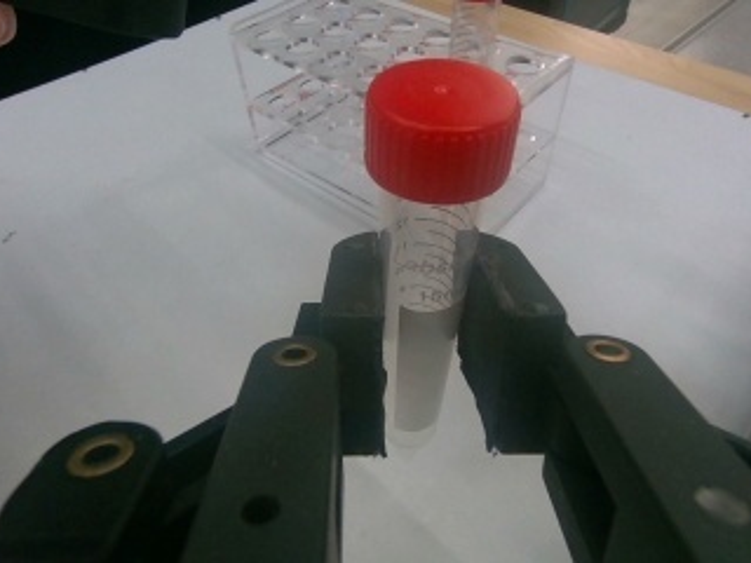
The breadth of the red cap is about 18 millimetres.
The depth at the red cap is 60 millimetres.
